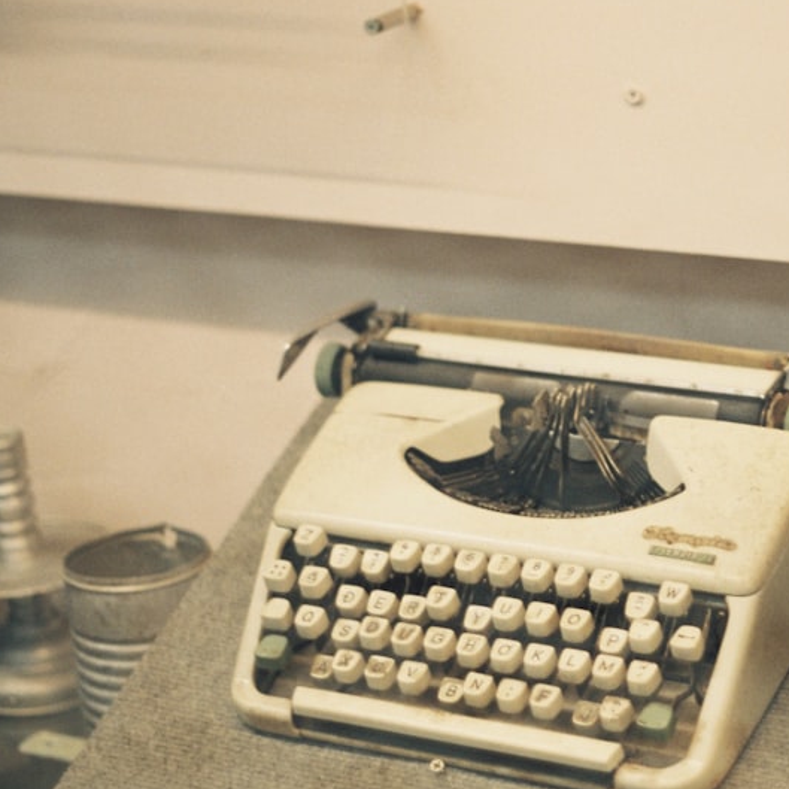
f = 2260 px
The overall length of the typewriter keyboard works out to 0.24 meters.
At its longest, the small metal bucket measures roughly 0.13 meters.
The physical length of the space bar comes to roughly 0.18 meters.
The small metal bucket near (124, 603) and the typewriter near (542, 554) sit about 0.33 meters from each other.
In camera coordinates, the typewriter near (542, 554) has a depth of 1.23 meters.
